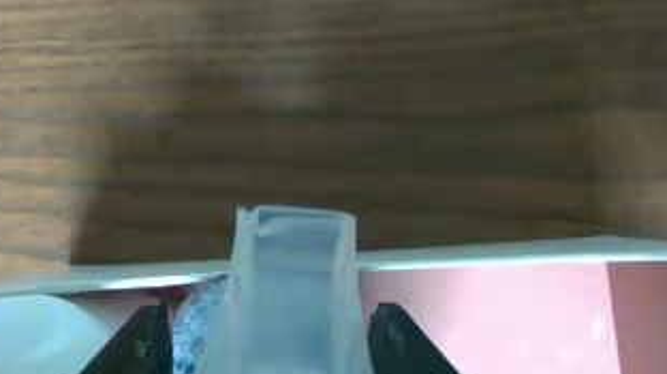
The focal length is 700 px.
Operator: How far apart, point to point, are the spot at pixel (394,244) and the spot at pixel (84,219) (cm)? Format: JSON
Robot: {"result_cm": 11.2}
Operator: how far away is the spot at pixel (473,306) from the camera in this shot
Report lengths in cm. Format: JSON
Robot: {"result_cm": 24.6}
Operator: Compute the depth of the spot at pixel (394,244) in camera coordinates. Report lengths in cm. Format: JSON
Robot: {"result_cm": 25.0}
